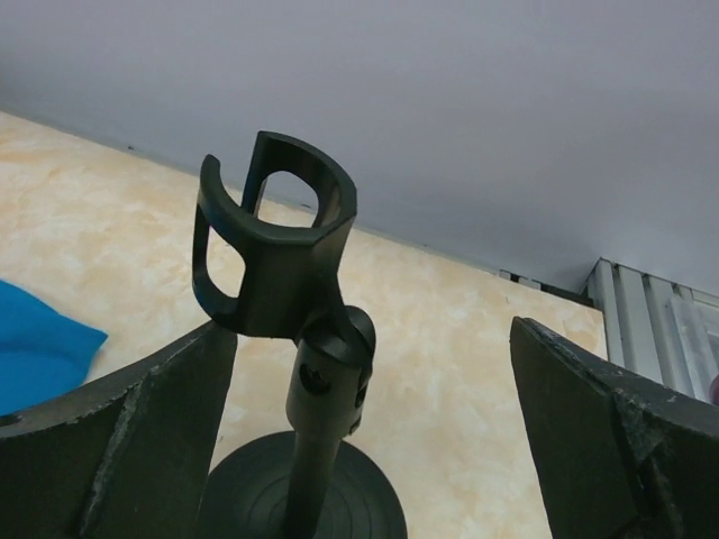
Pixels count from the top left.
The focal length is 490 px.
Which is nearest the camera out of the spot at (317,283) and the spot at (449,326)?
spot at (317,283)
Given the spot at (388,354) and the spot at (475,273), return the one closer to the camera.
spot at (388,354)
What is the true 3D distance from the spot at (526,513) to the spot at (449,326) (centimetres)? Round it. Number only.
14
